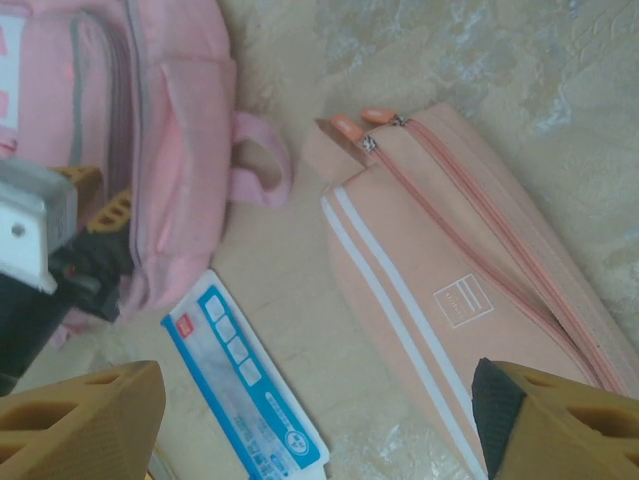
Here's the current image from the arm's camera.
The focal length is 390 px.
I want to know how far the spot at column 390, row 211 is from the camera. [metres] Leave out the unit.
0.235
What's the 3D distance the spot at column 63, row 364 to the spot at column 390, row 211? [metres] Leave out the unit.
0.446
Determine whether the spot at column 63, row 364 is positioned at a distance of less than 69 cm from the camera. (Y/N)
Y
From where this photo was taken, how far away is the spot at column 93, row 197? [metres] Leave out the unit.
0.280
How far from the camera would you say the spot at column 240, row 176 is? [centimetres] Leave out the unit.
30.3
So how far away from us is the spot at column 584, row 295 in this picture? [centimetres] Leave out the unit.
19.0
